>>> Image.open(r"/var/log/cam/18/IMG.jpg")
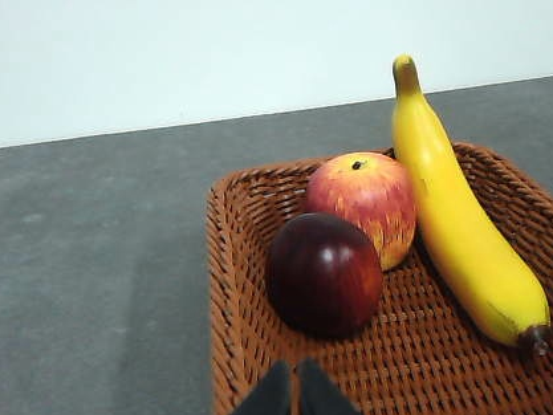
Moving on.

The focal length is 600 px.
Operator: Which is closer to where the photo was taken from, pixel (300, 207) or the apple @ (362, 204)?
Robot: apple @ (362, 204)
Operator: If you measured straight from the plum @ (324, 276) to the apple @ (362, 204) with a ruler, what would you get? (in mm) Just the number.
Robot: 63
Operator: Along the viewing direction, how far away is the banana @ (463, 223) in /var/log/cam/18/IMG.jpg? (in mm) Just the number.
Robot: 338
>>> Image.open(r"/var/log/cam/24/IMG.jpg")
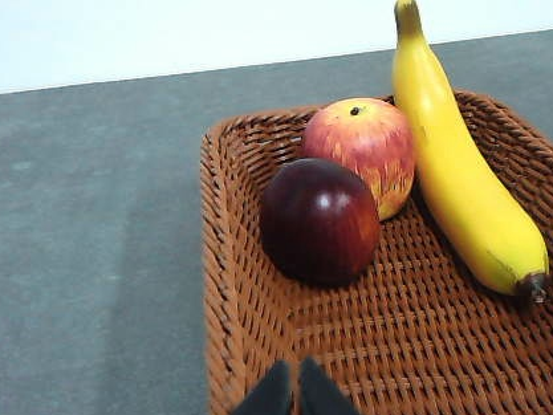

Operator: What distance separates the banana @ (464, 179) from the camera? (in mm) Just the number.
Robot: 327
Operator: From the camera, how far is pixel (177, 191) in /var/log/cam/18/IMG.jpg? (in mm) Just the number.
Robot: 545
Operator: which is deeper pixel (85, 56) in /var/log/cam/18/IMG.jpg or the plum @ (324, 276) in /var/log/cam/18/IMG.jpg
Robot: pixel (85, 56) in /var/log/cam/18/IMG.jpg
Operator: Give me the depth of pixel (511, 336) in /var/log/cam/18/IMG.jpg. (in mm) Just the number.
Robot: 284
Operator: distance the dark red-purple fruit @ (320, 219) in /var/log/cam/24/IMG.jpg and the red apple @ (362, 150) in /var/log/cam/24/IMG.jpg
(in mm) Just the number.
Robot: 63
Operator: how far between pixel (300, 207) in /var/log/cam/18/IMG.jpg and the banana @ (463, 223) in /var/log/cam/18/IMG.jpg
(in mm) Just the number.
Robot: 124
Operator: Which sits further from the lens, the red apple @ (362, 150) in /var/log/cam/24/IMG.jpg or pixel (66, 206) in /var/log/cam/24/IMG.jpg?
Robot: pixel (66, 206) in /var/log/cam/24/IMG.jpg
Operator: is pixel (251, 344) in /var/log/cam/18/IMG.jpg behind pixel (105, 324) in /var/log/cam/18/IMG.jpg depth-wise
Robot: no
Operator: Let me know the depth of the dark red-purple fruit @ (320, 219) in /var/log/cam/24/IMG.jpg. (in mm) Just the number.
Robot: 296
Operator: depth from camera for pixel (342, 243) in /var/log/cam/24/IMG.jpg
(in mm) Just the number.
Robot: 300
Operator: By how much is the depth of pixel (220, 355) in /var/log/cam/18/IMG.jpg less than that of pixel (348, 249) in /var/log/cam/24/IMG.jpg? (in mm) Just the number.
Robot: 59
